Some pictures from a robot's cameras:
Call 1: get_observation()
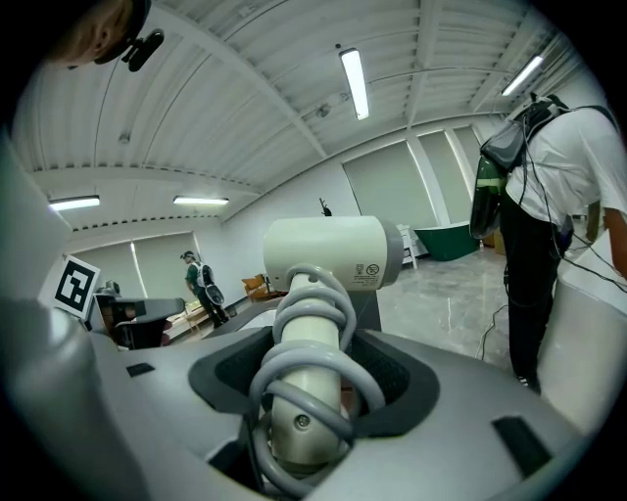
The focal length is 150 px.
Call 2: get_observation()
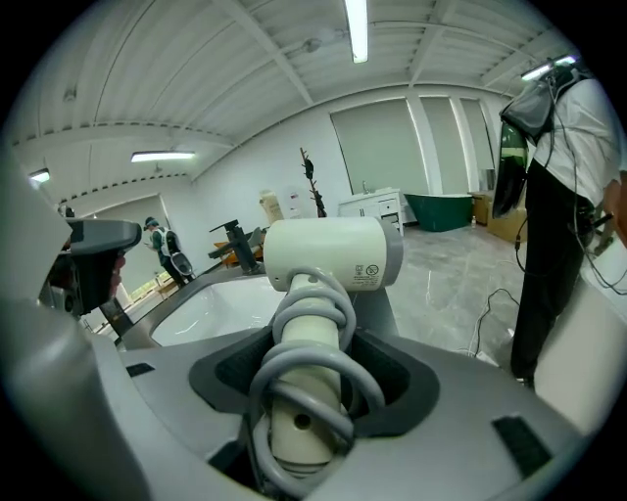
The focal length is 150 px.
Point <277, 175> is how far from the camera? 9.3 feet from the camera.
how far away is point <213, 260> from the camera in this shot Estimated at 12.1 feet.
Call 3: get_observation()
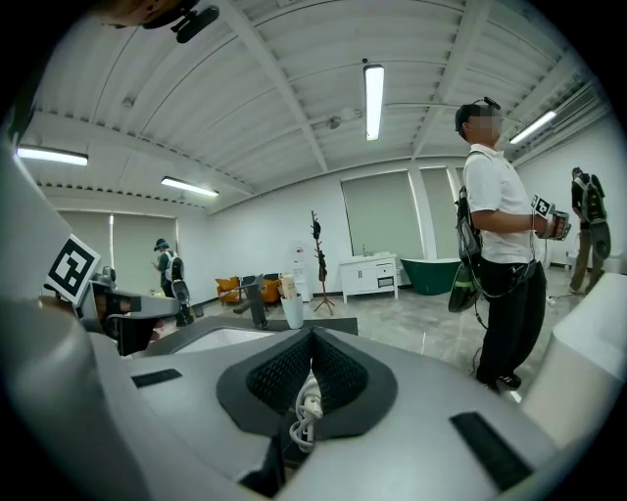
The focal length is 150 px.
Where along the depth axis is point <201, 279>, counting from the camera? 11.2 feet or so.
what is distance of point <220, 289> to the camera Its depth is about 10.3 feet.
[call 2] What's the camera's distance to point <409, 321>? About 2.9 feet from the camera.
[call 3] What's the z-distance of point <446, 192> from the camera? Roughly 8.2 feet from the viewpoint.
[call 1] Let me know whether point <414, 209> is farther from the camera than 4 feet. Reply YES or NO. YES
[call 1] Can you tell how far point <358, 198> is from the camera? Roughly 9.9 feet from the viewpoint.
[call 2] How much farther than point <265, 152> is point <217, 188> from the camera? Looks like 1.6 feet.
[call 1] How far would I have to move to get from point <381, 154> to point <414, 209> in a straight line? roughly 4.6 feet
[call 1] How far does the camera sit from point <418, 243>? About 8.6 feet from the camera.
